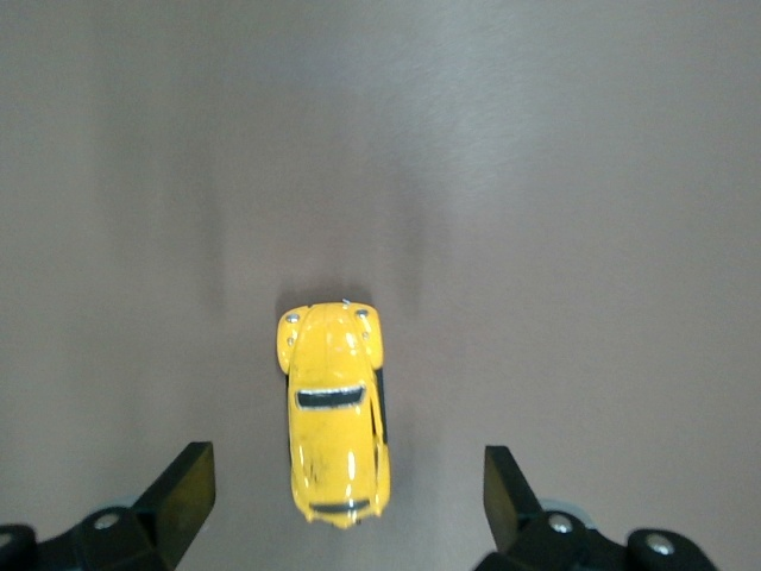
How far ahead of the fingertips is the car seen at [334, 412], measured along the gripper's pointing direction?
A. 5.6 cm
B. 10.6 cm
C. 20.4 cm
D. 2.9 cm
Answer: D. 2.9 cm
